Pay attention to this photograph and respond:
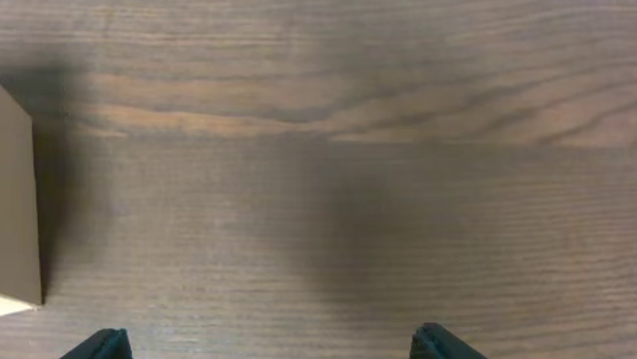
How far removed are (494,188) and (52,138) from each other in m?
0.300

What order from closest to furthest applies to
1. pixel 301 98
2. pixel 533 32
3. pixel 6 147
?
pixel 6 147 → pixel 301 98 → pixel 533 32

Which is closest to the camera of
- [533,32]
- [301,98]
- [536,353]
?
[536,353]

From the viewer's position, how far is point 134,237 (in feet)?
0.941

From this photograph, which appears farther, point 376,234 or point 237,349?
point 376,234

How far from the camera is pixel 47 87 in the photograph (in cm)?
32.2

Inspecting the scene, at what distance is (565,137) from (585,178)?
0.031 m

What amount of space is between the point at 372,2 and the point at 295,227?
193mm

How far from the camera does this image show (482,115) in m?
0.344

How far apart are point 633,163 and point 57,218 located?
38.4 centimetres

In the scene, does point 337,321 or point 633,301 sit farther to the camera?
point 633,301

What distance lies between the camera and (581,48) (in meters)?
0.374

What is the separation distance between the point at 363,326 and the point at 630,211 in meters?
0.192

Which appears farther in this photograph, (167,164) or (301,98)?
(301,98)

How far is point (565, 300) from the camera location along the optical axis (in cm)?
29.8

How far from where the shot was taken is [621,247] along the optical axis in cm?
31.5

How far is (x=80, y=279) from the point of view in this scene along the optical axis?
0.274 metres

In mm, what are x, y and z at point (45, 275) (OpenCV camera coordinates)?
(-168, 59, 273)

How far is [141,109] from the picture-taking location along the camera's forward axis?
1.056 ft

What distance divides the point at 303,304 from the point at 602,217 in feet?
0.661

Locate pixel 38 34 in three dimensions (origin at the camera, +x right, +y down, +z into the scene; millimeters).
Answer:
(-213, -111, 339)

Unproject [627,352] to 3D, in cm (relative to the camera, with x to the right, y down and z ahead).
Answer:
(17.9, 10.1, 28.9)

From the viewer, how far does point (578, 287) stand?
0.302 metres
